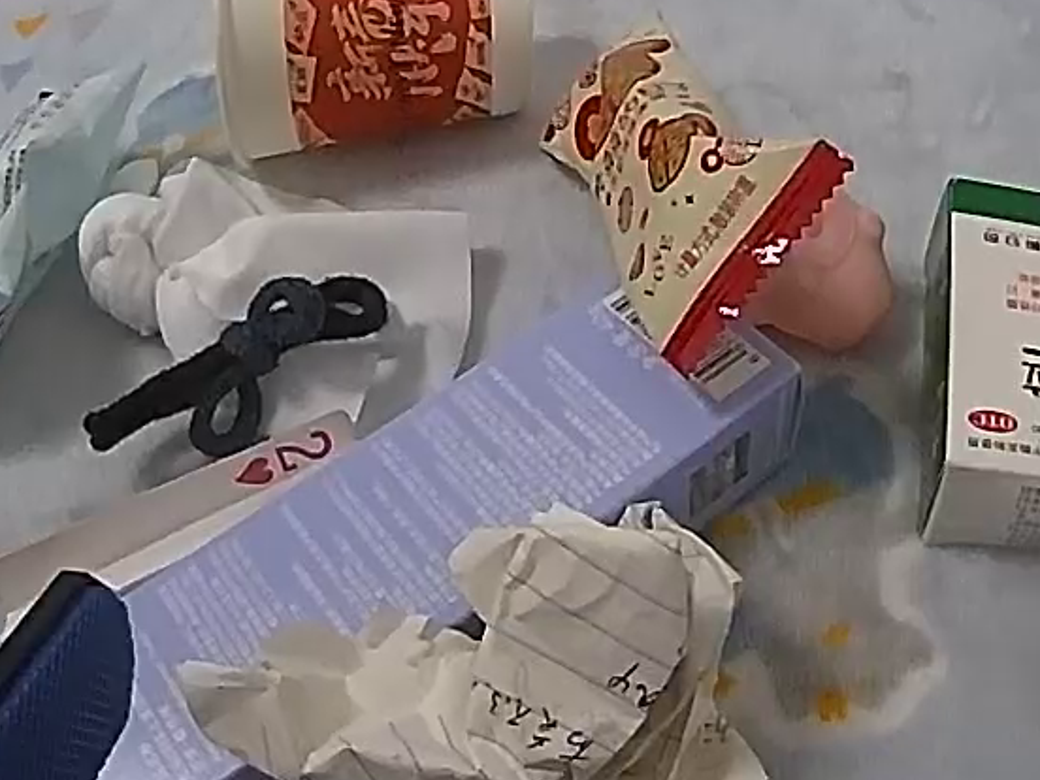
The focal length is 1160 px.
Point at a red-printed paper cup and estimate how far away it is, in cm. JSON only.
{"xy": [357, 31], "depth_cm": 28.1}
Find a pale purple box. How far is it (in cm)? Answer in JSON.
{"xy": [575, 415], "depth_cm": 21.7}
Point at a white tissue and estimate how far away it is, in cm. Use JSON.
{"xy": [178, 260], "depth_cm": 27.0}
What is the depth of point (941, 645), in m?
0.213
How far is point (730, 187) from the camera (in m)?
0.207
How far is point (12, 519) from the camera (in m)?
0.244
